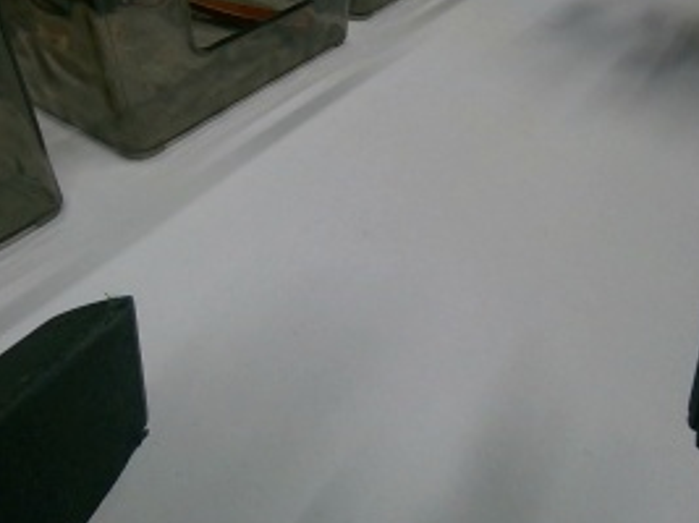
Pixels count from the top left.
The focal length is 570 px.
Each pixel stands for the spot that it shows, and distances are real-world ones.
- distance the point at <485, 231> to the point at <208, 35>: 18.2 centimeters
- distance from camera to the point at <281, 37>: 26.4 centimeters
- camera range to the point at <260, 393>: 15.9 centimeters
